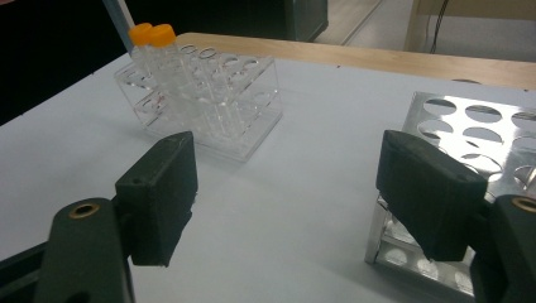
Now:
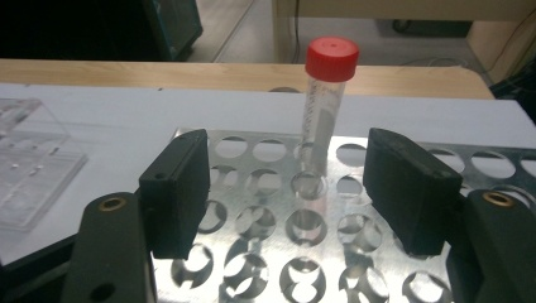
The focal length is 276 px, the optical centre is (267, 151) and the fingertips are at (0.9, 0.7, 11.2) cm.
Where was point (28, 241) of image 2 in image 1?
[245, 169]
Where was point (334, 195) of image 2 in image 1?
out of view
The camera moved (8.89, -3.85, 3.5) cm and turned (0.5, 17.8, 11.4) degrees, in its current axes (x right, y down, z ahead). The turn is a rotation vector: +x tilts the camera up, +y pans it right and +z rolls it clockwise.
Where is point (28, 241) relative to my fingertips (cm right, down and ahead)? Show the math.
Same point in image 1: (245, 169)
Lens distortion: small
Corrected for the turn = (245, 169) rotated by (-0.5, -17.8, -11.4) degrees = (159, 186)
Parallax in x = 159 - 28 = 131 px
Pixels from centre = 159 - 267 = -108 px
Depth = (focal length × move right - pixels from centre × move ahead) / parallax = (276 × 8.89 - (-108) × 3.5) / 131 = (2453.64 - (-378)) / 131 = 2831.64 / 131 = 21.6 cm
Right of the camera ≈ -18.9 cm
Down from the camera ≈ 7.2 cm
Offset = (right, down, depth) - fingertips = (-18.9, 7.2, 21.6) - (0.9, 0.7, 11.2) = (-19.8, 6.5, 10.4) cm
Would closing now pinch that exact spot? no
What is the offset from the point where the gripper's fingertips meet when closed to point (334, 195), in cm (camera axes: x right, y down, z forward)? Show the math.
Same point in image 1: out of view, so can't triangulate
Depth by eye ≈ 13.5 cm
Right of the camera = (x - centre x) × depth / focal length = (334 - 267) × 13.5 / 276 = 3.3 cm
Down from the camera = (y - centre y) × depth / focal length = (195 - 151) × 13.5 / 276 = 2.2 cm
Offset = (right, down, depth) - fingertips = (3.3, 2.2, 13.5) - (0.9, 0.7, 11.2) = (2.4, 1.5, 2.3) cm
Would closing now pinch that exact spot? no
